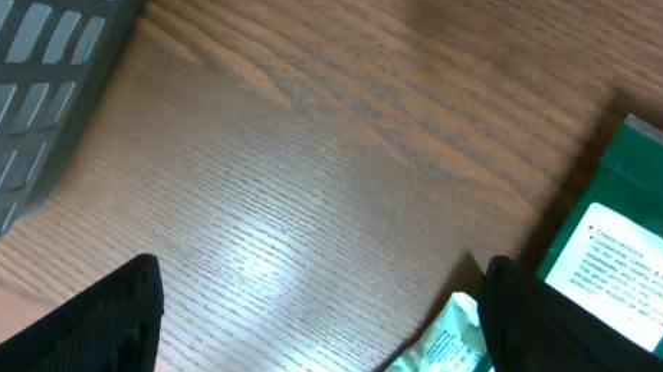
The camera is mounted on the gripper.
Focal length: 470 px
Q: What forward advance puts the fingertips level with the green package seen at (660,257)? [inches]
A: Approx. 3.5 in.
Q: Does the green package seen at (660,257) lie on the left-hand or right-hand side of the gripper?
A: Right.
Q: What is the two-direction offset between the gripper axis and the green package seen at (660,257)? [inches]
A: Right: 6.1 in and down: 3.0 in.
